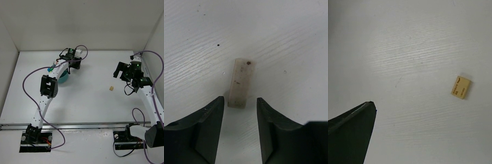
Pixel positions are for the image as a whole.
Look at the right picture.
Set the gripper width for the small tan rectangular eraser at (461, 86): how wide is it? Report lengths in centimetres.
2.3cm
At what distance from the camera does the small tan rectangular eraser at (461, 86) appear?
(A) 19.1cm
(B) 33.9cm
B
